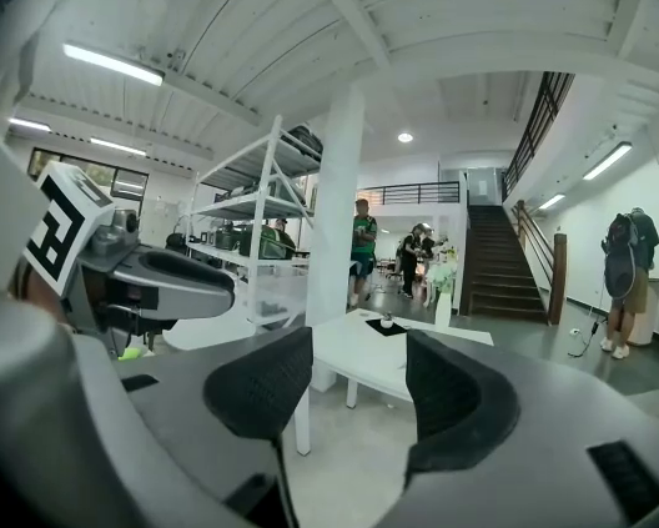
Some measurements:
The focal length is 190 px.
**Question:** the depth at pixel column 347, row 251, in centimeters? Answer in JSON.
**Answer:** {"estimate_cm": 150}

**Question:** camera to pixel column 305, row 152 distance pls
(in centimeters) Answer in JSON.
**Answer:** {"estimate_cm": 136}

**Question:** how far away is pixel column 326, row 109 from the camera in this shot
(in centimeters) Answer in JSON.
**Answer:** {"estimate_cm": 167}

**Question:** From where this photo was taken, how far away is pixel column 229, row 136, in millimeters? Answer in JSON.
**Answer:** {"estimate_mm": 2786}

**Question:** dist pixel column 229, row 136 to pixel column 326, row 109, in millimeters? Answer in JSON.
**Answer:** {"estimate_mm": 2163}

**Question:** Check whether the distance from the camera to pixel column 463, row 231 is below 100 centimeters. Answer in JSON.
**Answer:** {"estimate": false}

